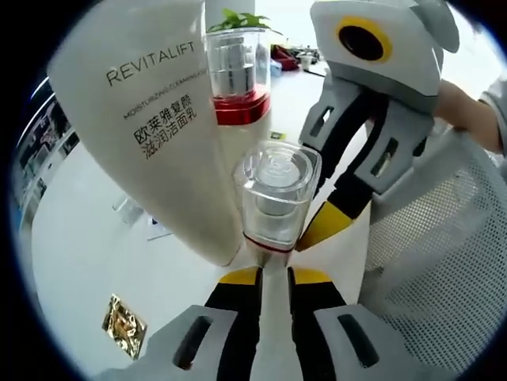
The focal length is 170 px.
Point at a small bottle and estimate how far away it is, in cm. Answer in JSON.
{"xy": [277, 175], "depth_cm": 6.3}
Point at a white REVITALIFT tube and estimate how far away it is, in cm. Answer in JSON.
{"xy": [166, 144], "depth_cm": 3.9}
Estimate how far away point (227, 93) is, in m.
0.069
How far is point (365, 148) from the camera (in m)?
0.088
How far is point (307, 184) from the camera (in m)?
0.063
